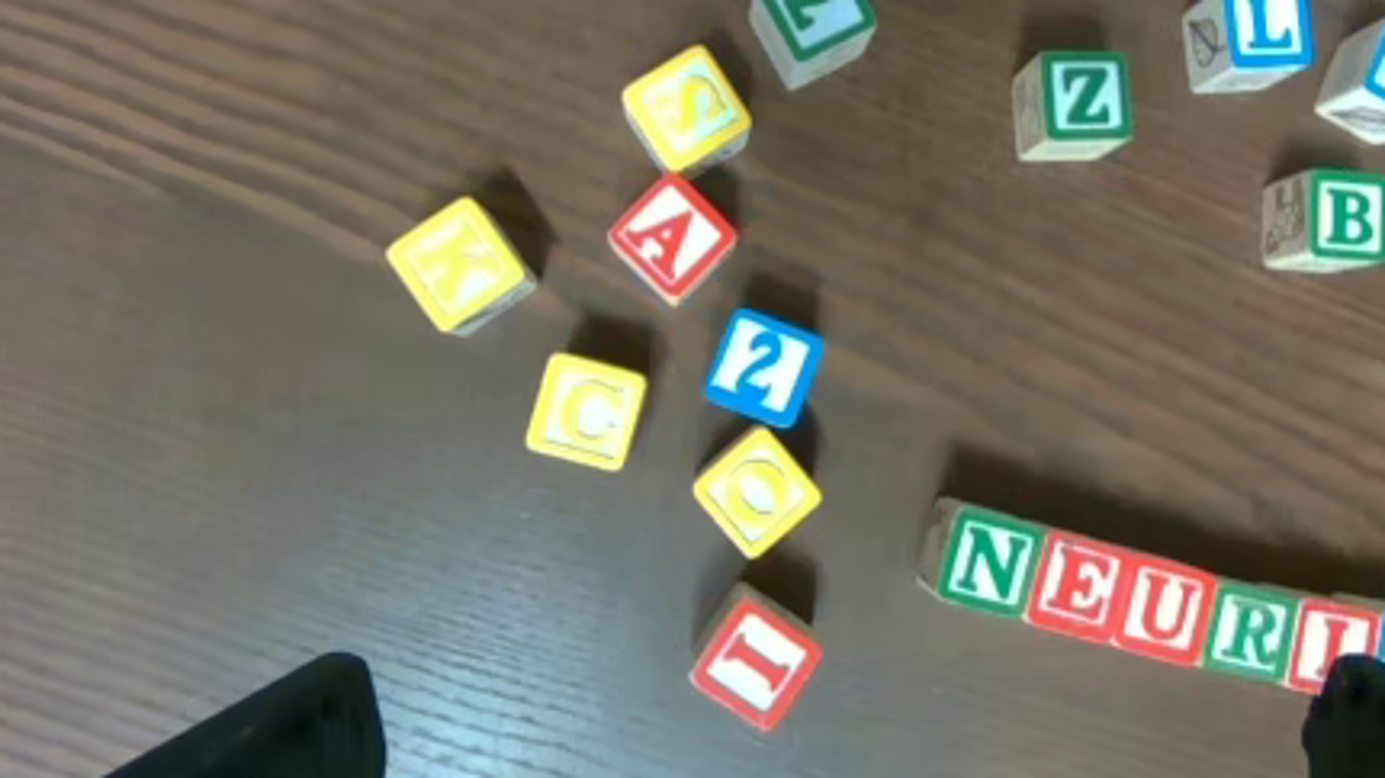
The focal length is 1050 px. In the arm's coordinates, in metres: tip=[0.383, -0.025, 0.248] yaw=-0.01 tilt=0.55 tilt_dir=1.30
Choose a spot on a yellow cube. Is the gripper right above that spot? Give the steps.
Yellow cube: pixel (753, 490)
Spot straight below the gripper: (711, 511)
Offset right in the image ~ 0.013 m
Offset up in the image ~ 0.006 m
Image right, in the arm's axes = (cos(yaw), sin(yaw)) = (cos(-0.01), sin(-0.01)) = (1.000, -0.010)
Image up, in the arm's axes = (-sin(yaw), cos(yaw)) = (0.010, 1.000)
Move = offset right * image right + offset up * image up = 0.013 * (1.000, -0.010) + 0.006 * (0.010, 1.000) = (0.013, 0.006) m
New position = tip + move = (0.383, -0.025) + (0.013, 0.006) = (0.396, -0.019) m
Length of the move = sqrt(0.013**2 + 0.006**2) = 0.014 m
Lined up (within 0.02 m)? 0.014 < 0.02, so yes
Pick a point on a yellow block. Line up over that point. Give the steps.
Yellow block: pixel (589, 397)
Spot straight below the gripper: (711, 511)
Offset right in the image ~ -0.037 m
Offset up in the image ~ 0.034 m
Image right, in the arm's axes = (cos(yaw), sin(yaw)) = (cos(-0.01), sin(-0.01)) = (1.000, -0.010)
Image up, in the arm's axes = (-sin(yaw), cos(yaw)) = (0.010, 1.000)
Move = offset right * image right + offset up * image up = -0.037 * (1.000, -0.010) + 0.034 * (0.010, 1.000) = (-0.037, 0.034) m
New position = tip + move = (0.383, -0.025) + (-0.037, 0.034) = (0.346, 0.009) m
Length of the move = sqrt((-0.037)**2 + 0.034**2) = 0.050 m
Lined up before moving (within 0.02 m)? 0.050 >= 0.02, so no
